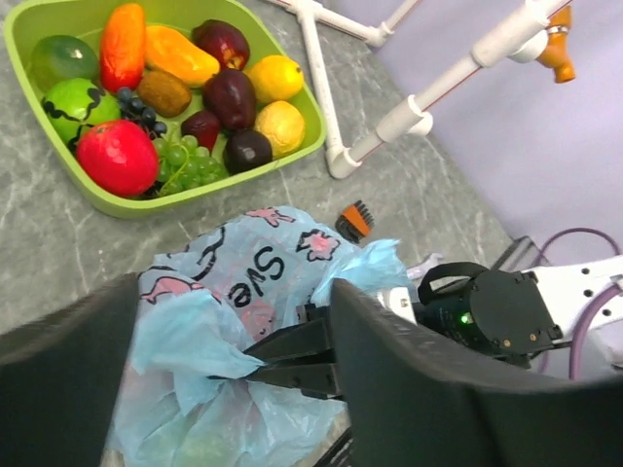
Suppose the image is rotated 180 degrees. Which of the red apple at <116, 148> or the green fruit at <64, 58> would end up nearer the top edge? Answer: the red apple
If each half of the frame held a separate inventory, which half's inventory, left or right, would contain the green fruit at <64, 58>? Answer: left
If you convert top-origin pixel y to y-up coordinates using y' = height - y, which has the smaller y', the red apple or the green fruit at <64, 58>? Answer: the red apple
